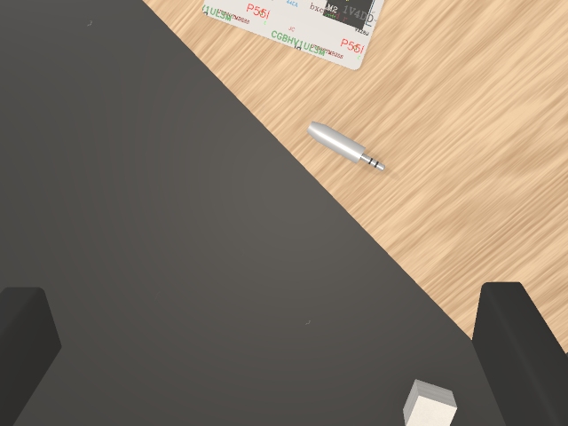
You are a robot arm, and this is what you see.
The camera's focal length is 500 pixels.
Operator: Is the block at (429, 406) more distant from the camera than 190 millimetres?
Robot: Yes
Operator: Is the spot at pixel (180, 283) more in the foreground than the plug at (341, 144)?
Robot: No
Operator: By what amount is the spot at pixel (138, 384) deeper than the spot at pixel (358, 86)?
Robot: My estimate is 58 millimetres.
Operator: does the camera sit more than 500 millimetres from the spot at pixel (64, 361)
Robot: No
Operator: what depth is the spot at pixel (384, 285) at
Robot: The camera is 280 millimetres from the spot at pixel (384, 285).
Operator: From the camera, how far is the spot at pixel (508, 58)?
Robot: About 245 millimetres.
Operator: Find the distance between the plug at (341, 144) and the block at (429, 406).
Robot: I'd say 152 millimetres.
